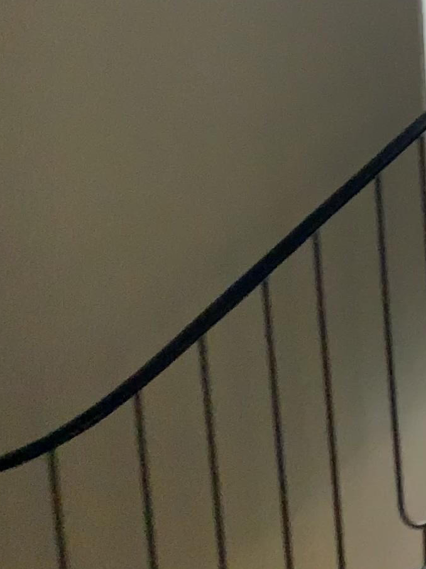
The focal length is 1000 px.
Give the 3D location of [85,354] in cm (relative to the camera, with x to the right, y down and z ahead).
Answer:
(-27, 14, 213)

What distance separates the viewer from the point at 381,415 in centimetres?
251

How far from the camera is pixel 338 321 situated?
242cm

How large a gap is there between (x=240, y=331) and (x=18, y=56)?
0.78 meters

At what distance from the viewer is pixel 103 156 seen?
2086 mm

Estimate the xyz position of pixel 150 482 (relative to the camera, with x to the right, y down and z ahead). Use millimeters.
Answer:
(-134, 430, 2260)

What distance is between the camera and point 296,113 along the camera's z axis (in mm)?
2291

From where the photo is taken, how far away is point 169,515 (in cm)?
230

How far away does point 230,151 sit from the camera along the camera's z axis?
2224 millimetres

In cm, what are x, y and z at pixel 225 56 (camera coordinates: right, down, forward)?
(3, -50, 219)

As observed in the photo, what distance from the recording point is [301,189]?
233 centimetres

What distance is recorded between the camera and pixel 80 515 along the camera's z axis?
216 centimetres

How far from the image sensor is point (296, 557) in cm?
251
